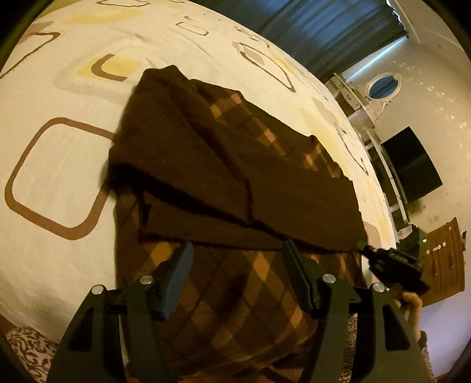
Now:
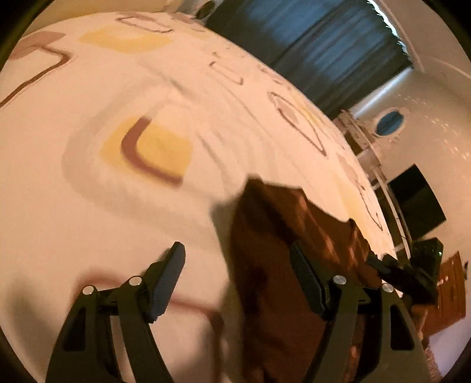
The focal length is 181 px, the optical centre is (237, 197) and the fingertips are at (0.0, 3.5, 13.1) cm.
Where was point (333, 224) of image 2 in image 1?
[282, 128]
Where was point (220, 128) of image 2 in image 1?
[167, 56]
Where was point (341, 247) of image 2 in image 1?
[291, 147]
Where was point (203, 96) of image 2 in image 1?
[160, 41]
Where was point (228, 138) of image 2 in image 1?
[172, 60]
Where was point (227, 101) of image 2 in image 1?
[182, 44]
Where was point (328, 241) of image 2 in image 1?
[268, 132]
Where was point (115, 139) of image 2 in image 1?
[88, 66]
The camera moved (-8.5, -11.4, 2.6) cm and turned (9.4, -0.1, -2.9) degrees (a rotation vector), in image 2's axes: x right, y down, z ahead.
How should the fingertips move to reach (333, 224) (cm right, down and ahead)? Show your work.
Match in image 1: (282, 128)
Lens distortion: too large to triangulate
Depth by eye ~ 27.7 cm
Right of the camera ~ 16.5 cm
Down from the camera ~ 4.6 cm
Offset = (right, down, depth) - fingertips = (16.5, 4.6, 27.7) - (0.0, 3.5, 13.1) = (16.5, 1.1, 14.6) cm
Between the fingers? no
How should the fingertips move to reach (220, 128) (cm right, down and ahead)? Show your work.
Match in image 1: (167, 56)
Lens distortion: too large to triangulate
Depth by eye ~ 23.5 cm
Right of the camera ~ -2.3 cm
Down from the camera ~ -9.6 cm
Offset = (right, down, depth) - fingertips = (-2.3, -9.6, 23.5) - (0.0, 3.5, 13.1) = (-2.3, -13.1, 10.4) cm
Between the fingers? no
